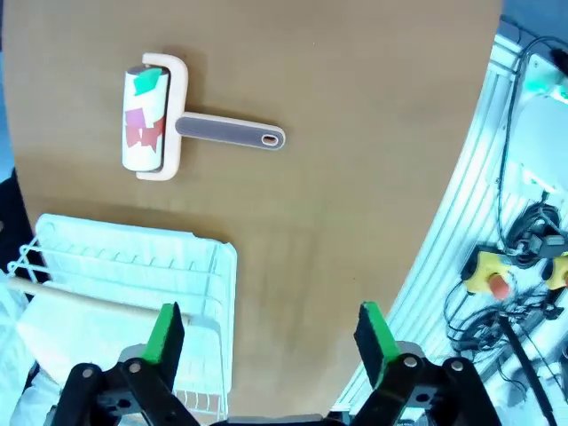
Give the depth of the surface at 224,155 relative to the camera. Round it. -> 0.36 m.
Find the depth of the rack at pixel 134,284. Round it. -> 0.46 m.
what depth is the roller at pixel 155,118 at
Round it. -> 0.29 m.
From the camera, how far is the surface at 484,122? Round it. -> 0.42 m.
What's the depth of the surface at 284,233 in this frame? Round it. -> 0.42 m.
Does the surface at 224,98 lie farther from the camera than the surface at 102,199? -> No.
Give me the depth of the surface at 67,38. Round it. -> 0.27 m.
